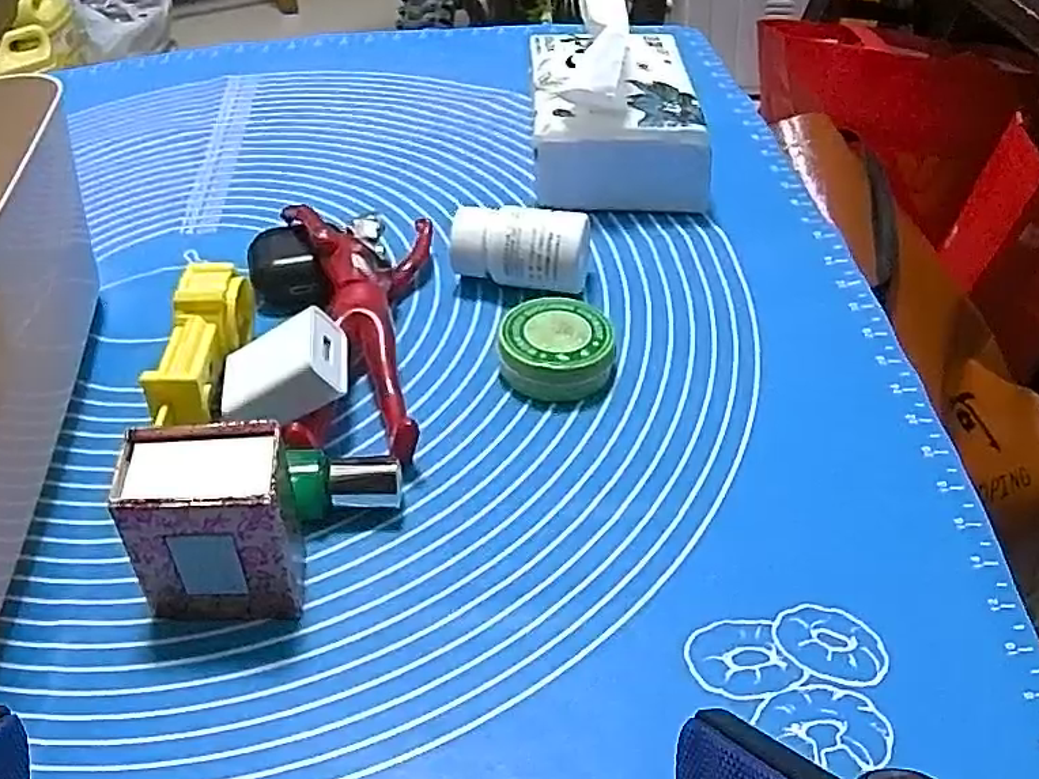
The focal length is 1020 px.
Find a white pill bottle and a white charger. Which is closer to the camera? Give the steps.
White pill bottle: at (528, 250), depth: about 44.2 cm
White charger: at (287, 373), depth: about 38.6 cm
Depths: 38.6 < 44.2
Closer: white charger
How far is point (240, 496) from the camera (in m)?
0.312
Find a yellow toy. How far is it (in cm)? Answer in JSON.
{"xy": [211, 306], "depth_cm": 41.8}
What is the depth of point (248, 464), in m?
0.324
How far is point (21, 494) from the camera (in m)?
0.363
